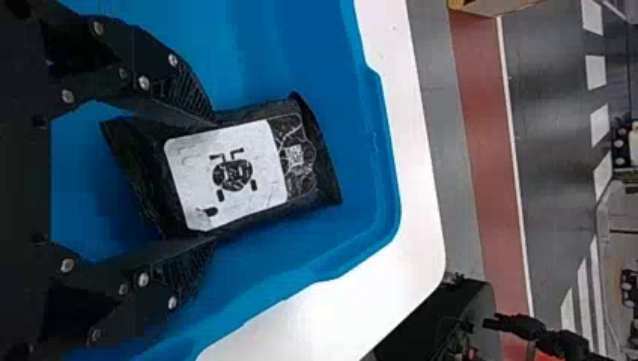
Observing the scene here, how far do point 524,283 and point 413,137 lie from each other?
325.6 centimetres

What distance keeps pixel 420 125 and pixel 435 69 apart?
1.73 m

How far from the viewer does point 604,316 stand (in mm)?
5241

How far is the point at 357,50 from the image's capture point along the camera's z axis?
0.23 metres

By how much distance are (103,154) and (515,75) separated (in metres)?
3.46

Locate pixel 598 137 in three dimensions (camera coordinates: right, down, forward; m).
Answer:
(4.836, -0.731, 5.714)

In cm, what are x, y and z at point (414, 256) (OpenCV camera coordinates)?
(10.9, 9.4, 39.3)

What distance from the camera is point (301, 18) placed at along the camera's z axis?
0.24 metres

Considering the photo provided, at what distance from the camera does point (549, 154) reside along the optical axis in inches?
144.32

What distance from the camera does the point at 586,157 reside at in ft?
16.26

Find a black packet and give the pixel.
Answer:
[226,175]

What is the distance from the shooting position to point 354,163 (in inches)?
9.65

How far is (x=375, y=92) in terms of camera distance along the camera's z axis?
0.753 feet

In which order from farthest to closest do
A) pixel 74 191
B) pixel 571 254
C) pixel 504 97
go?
pixel 571 254 > pixel 504 97 > pixel 74 191

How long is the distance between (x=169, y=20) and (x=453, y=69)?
215.9cm

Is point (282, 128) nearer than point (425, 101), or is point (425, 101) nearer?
point (282, 128)

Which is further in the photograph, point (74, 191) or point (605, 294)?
point (605, 294)

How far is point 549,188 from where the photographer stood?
3627 millimetres
